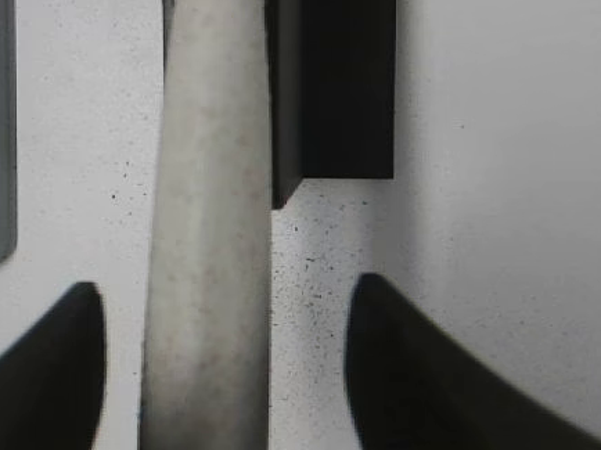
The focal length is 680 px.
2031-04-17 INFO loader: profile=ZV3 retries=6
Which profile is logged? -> ZV3
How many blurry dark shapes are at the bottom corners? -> Two shapes.
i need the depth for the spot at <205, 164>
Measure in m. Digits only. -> 0.097
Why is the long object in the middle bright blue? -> The long object isn't blue; it is a pale greyish beige.
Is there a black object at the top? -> Yes, a black object with straight edges is at the top.
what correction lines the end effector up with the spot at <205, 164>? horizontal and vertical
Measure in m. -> 0.003 to the left, 0.037 up
